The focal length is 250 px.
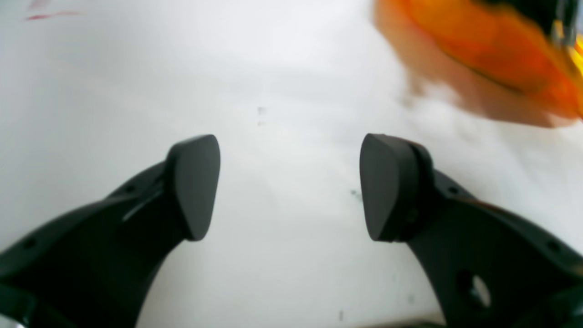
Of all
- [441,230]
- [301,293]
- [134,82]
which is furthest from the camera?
[134,82]

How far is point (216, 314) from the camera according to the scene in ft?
0.548

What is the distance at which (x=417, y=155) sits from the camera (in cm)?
7.7

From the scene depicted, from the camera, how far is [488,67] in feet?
0.919

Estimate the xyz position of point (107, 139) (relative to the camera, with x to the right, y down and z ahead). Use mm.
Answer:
(-168, -24, 218)

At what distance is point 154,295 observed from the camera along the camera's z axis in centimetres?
16.9

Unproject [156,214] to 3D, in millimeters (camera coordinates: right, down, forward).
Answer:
(-42, 14, 73)

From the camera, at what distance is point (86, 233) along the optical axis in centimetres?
5.5

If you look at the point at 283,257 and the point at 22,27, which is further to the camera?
the point at 22,27

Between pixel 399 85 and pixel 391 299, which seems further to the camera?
pixel 399 85

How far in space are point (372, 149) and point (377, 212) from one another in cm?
2.4

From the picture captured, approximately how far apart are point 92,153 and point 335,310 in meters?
0.235

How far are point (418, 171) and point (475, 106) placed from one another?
0.255 metres

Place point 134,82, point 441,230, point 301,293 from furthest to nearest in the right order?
point 134,82, point 301,293, point 441,230

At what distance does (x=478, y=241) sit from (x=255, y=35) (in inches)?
11.84

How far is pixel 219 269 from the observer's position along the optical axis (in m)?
0.180

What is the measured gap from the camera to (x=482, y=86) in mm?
277

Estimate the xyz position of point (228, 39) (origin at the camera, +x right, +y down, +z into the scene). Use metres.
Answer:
(-0.077, -0.145, 0.283)

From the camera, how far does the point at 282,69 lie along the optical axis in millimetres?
269

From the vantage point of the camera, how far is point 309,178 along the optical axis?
216 mm

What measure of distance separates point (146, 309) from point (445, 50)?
0.390 m

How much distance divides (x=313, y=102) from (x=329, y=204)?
10.7 cm
